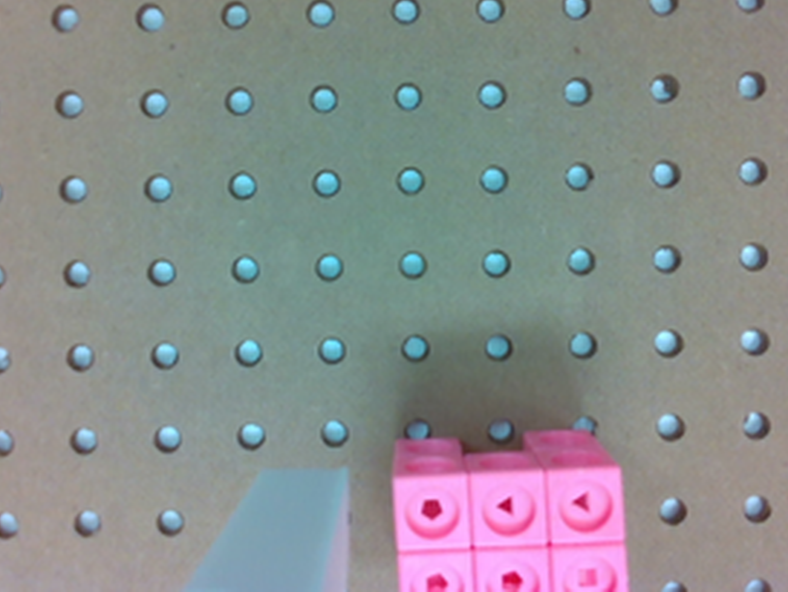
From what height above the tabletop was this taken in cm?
26.6cm.

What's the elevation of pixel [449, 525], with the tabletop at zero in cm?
3.8cm.

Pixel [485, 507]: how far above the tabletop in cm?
3.8cm.

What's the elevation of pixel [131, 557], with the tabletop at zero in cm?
0.0cm.

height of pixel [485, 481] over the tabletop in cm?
3.9cm.

